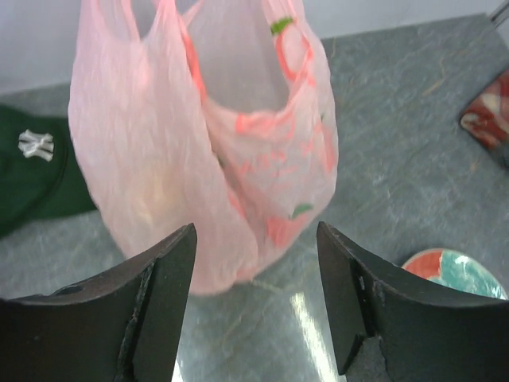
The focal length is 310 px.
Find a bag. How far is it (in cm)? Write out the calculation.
Location: (250, 178)
Opposite edges: (75, 146), (336, 146)
Size in pixels = 336 − 75 = 261 px
Physical size ≈ 29.2 cm
Depth = focal length × physical size ÷ size in pixels = 310 × 29.2 ÷ 261 = 34.7 cm
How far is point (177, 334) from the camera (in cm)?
11.9
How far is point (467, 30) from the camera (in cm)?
69.6
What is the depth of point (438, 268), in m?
0.488
